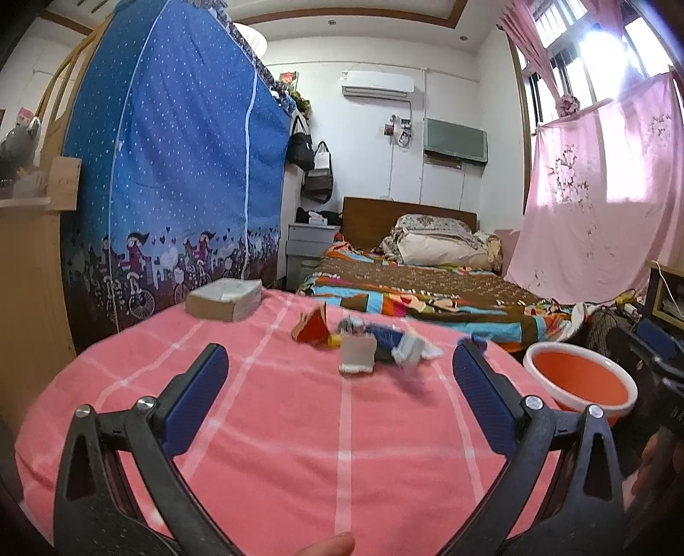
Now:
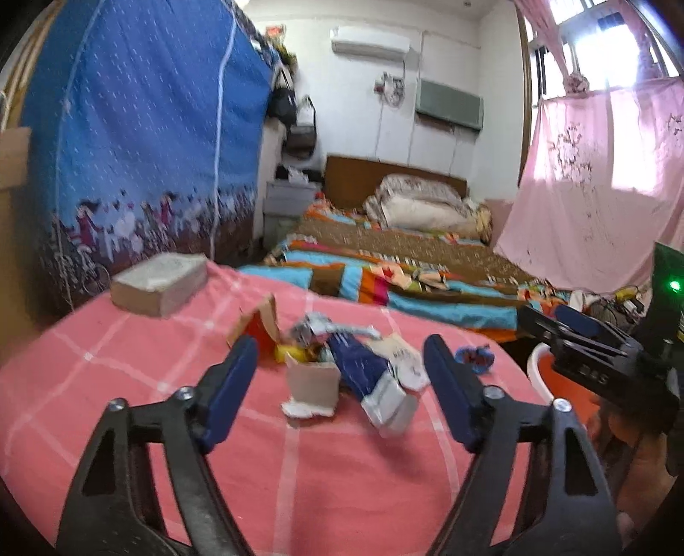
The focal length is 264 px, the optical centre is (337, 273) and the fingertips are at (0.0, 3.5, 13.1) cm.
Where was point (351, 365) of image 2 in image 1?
[383, 336]
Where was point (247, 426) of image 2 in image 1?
[316, 379]
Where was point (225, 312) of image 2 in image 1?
[284, 319]
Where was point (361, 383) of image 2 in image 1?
[390, 344]
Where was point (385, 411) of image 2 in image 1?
[406, 352]
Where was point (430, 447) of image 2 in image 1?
[438, 388]
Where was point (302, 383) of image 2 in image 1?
[351, 351]
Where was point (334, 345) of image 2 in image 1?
[370, 331]
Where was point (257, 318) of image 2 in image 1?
[317, 313]
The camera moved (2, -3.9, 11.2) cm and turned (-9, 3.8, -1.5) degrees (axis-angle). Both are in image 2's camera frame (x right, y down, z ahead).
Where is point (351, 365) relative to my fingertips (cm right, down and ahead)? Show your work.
Same point in image 1: (383, 336)
Lens distortion: small
Corrected for the turn = (383, 336) rotated by (9, -3.8, 1.5) degrees = (363, 294)
Parallax in y = 294 - 365 = -71 px
Pixels from centre = 294 - 273 = 21 px
Depth = (focal length * move down - pixels from centre * move ahead) / parallax = (264 * (-3.9) - 21 * 11.2) / (-71) = (-1029.6 - 235.2) / (-71) = -1264.8 / (-71) = 17.8 cm
Right of the camera ~ 1.0 cm
Down from the camera ~ 6.5 cm
From the fingertips = (right, down, depth) - fingertips = (1.0, 6.5, 17.8) - (0.0, 3.5, 13.1) = (1.0, 3.0, 4.7) cm
Between the fingers? no
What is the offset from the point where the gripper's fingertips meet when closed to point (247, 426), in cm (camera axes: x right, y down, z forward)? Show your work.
Same point in image 1: (316, 379)
Lens distortion: too large to triangulate
Estimated depth ~ 15.2 cm
Right of the camera ~ -6.2 cm
Down from the camera ~ 10.6 cm
From the fingertips = (right, down, depth) - fingertips = (-6.2, 10.6, 15.2) - (0.0, 3.5, 13.1) = (-6.2, 7.1, 2.1) cm
Between the fingers? no
